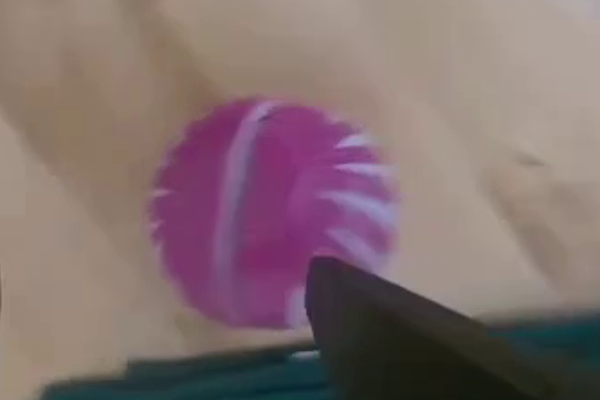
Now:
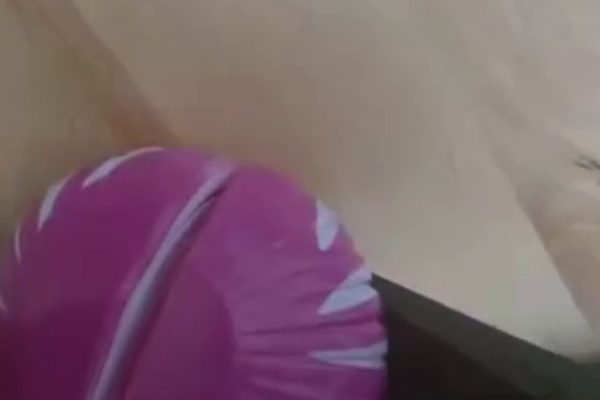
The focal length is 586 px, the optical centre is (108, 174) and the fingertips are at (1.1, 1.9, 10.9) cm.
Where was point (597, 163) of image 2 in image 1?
[534, 161]
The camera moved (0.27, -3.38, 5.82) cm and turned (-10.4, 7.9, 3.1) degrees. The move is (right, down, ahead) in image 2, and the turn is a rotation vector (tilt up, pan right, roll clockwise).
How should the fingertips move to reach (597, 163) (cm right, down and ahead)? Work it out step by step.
In image 1: (534, 161)
Lens distortion: small
With the camera's turn undone = (534, 161) rotated by (10.4, -7.9, -3.1) degrees = (425, 39)
Disparity in x = 425 - 597 = -172 px
Pixels from centre = 425 - 108 = 317 px
Depth = (focal length * move right - pixels from centre * move ahead) / disparity = (586 * 0.27 - 317 * 5.82) / (-172) = (158.22 - 1844.94) / (-172) = -1686.72 / (-172) = 9.8 cm
Right of the camera = (x - centre x) * depth / focal length = (597 - 108) * 9.8 / 586 = 8.2 cm
Down from the camera = (y - centre y) * depth / focal length = (163 - 174) * 9.8 / 586 = -0.2 cm
Offset = (right, down, depth) - fingertips = (8.2, -0.2, 9.8) - (1.1, 1.9, 10.9) = (7.1, -2.1, -1.1) cm
Between the fingers? no
